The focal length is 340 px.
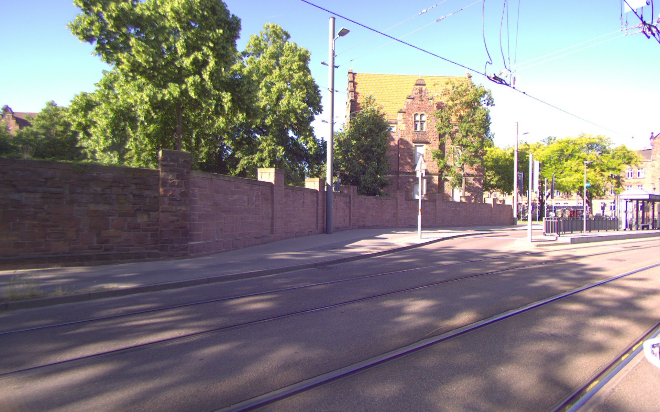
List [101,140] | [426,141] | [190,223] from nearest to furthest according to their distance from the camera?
[190,223], [101,140], [426,141]

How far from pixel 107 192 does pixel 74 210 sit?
2.50 ft

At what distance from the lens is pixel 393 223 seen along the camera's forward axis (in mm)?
24139

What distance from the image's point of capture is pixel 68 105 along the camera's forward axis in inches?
641

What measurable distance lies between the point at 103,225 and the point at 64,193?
1.03 meters

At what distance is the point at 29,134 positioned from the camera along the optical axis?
194 feet

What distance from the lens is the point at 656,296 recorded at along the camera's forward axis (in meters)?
6.17

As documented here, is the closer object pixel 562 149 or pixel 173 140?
pixel 173 140

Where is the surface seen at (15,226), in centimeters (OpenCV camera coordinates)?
(-681, 37, 727)

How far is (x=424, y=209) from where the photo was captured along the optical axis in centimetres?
2662

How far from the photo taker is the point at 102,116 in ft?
47.3

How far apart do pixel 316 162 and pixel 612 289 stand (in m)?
29.2

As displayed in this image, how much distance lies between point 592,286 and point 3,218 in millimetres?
12304

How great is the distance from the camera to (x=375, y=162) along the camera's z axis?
89.8 ft

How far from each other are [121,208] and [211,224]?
235 centimetres

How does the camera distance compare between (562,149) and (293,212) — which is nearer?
(293,212)

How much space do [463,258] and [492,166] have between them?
206 ft

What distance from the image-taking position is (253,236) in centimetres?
1174

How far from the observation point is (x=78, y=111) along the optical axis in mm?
16440

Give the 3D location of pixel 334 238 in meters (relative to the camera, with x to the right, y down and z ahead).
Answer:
(0.07, 1.20, 13.96)

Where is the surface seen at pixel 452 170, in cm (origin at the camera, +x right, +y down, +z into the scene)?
(1428, -439, 4020)

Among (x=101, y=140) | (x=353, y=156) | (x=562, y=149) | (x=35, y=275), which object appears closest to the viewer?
(x=35, y=275)

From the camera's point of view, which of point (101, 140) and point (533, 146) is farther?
point (533, 146)
